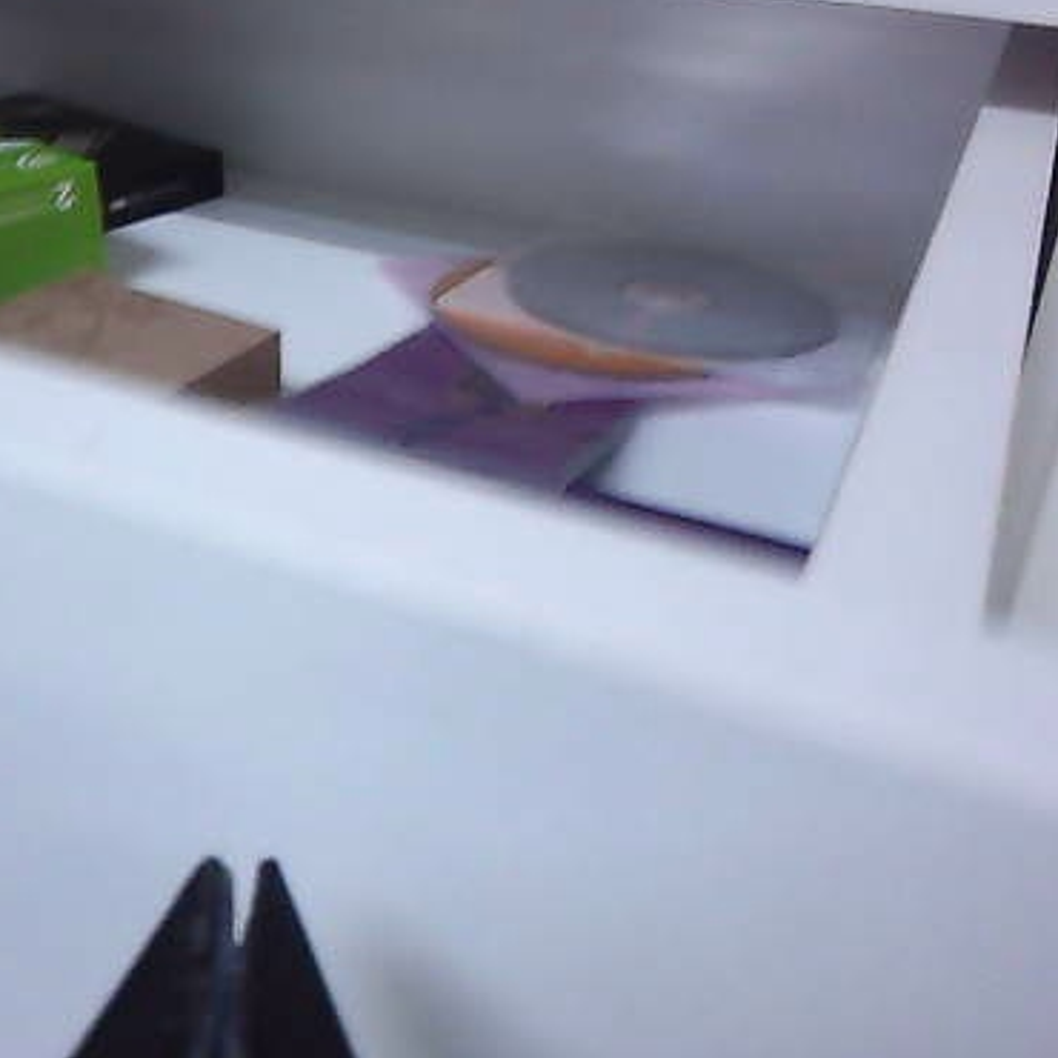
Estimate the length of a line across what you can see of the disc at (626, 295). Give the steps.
True span ≈ 11.6 cm
Edges: (508, 279), (837, 326)
Span in the image = √((837 - 508)² + (326 - 279)²) = 332 px
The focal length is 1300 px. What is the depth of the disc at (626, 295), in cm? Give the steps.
Depth = focal length × true span / span in the image = 1300 × 11.6 / 332 = 45.4 cm
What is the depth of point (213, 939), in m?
0.084
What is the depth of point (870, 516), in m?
0.154
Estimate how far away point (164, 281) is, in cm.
49.1
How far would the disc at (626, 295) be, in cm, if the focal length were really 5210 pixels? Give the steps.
Depth = focal length × true span / span in the image = 5210 × 11.6 / 332 = 182.0 cm
